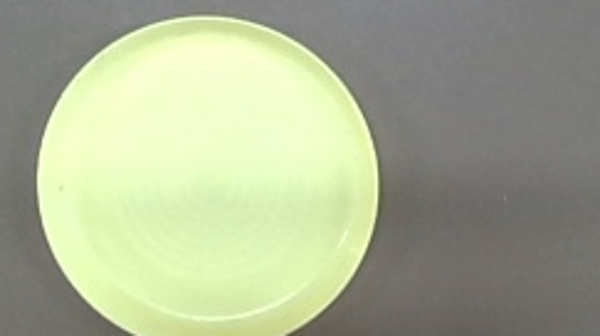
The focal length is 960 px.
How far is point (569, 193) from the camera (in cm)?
54.1
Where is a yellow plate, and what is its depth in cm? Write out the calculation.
Position in the image: (208, 189)
Opposite edges: (38, 185), (376, 185)
Apparent span = 376 − 38 = 338 px
Actual span ≈ 18.7 cm
Distance from the camera = focal length × actual span / apparent span = 960 × 18.7 / 338 = 53.1 cm
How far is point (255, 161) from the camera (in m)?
0.534
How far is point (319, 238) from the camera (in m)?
0.540
